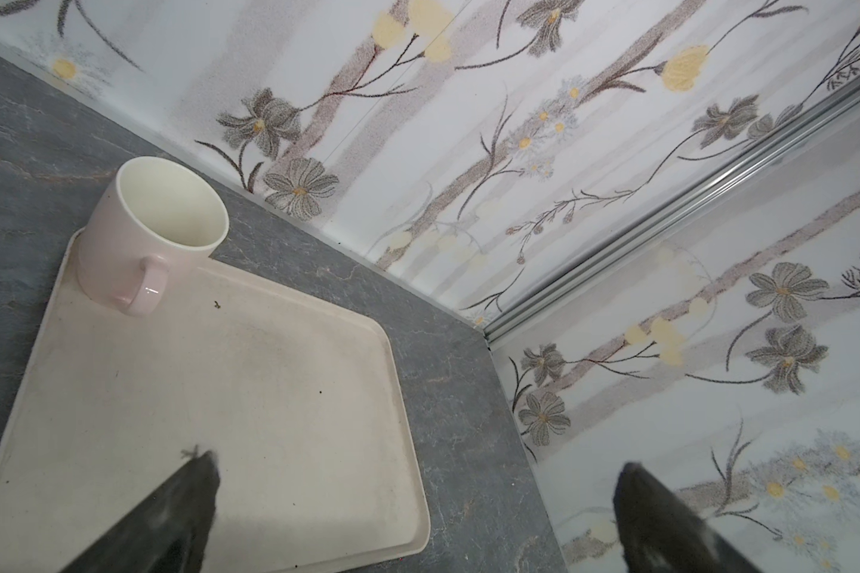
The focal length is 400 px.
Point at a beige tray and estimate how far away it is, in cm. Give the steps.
Pixel: (264, 379)
Edge pixels: (6, 426), (404, 410)
Size in the image = √((404 - 6)² + (426 - 410)²) = 398 px
Actual size ≈ 37.1 cm
Distance = focal length · actual size / size in the image = 400 · 37.1 / 398 = 37.3 cm
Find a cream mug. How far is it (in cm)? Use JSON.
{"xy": [128, 252], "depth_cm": 27.2}
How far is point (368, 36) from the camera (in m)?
0.483
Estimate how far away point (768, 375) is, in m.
0.638
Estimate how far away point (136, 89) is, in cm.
45.3
